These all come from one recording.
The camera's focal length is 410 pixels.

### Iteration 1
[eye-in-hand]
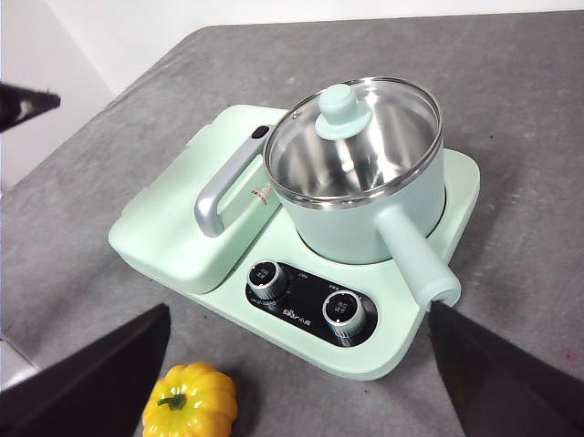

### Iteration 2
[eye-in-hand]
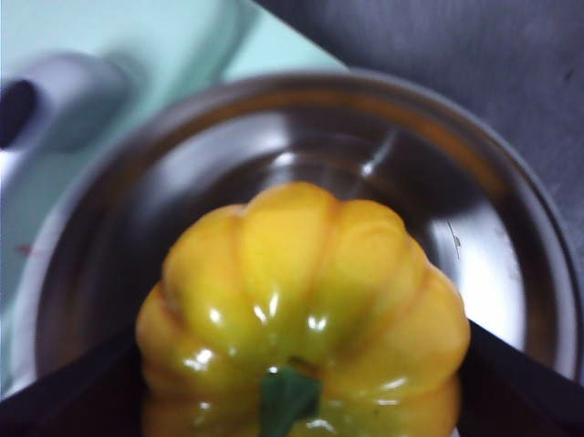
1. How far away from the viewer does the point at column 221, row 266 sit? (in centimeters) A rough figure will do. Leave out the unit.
9
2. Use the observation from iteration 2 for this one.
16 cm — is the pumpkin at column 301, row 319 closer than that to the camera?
yep
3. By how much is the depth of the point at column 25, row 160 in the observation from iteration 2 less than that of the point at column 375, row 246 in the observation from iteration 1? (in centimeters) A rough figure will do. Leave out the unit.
22
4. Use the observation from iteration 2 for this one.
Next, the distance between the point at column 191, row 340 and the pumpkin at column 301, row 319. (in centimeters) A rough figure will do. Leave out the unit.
2
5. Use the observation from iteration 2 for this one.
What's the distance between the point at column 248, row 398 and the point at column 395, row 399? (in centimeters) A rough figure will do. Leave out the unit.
3
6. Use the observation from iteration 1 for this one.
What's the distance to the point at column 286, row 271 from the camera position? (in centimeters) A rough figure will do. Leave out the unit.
39
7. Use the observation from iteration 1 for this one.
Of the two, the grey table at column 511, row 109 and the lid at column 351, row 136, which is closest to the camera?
lid
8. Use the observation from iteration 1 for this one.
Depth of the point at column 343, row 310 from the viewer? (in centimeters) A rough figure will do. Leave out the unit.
33
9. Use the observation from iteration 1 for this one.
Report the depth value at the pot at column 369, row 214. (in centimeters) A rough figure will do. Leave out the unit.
32
